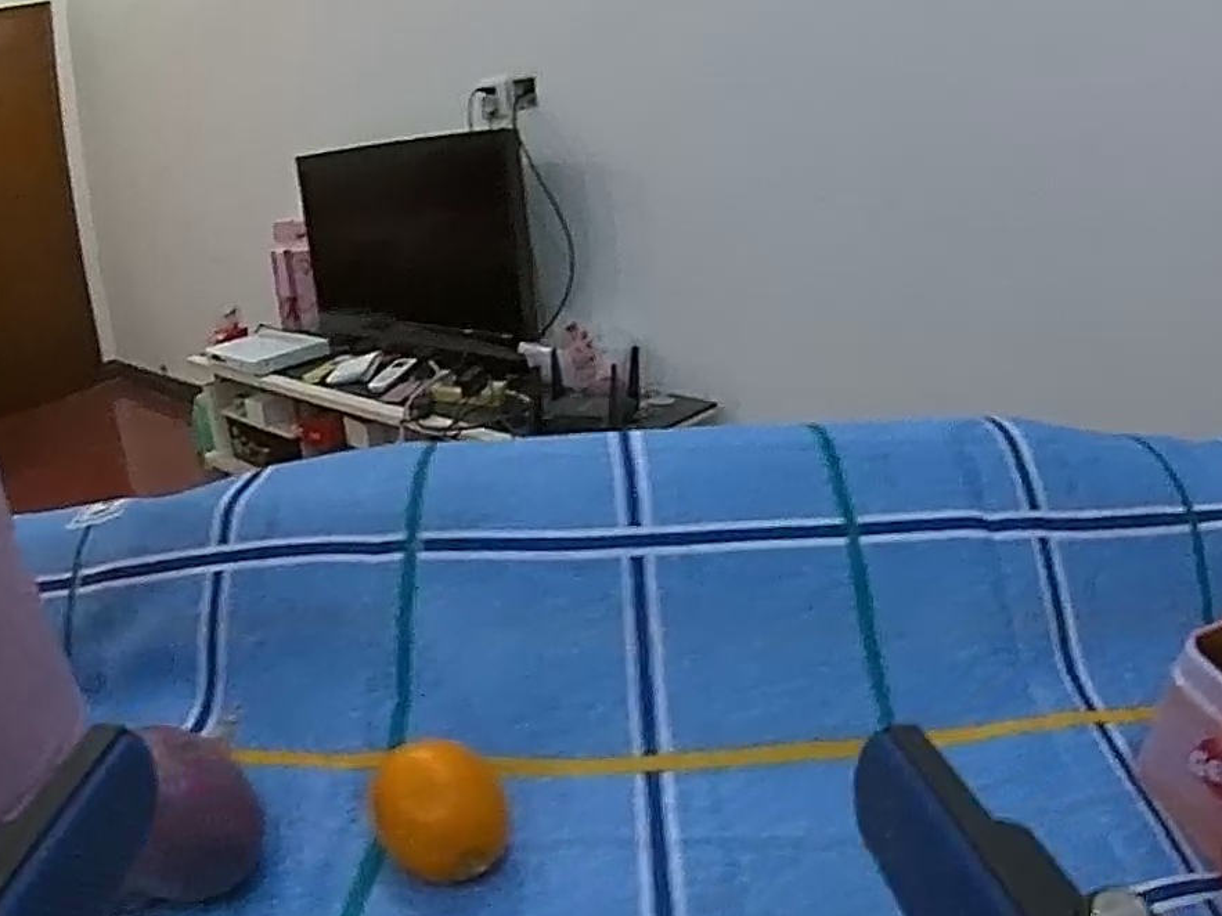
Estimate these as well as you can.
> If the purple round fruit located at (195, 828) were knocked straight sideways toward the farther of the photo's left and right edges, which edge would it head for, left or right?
right
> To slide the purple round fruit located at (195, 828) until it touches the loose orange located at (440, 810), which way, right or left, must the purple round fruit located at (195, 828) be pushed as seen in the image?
right
